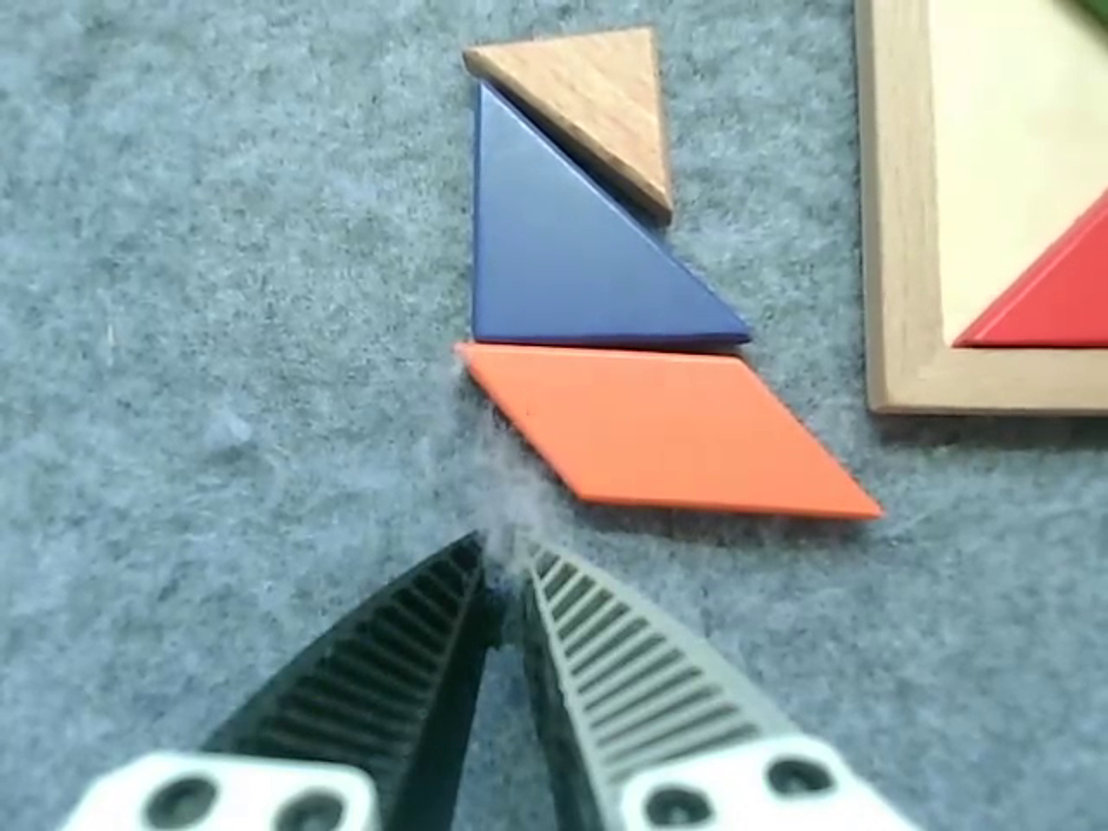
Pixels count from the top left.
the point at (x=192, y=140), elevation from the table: 0cm
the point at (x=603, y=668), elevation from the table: 4cm
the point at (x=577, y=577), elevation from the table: 2cm
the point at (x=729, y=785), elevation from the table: 6cm
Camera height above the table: 13cm
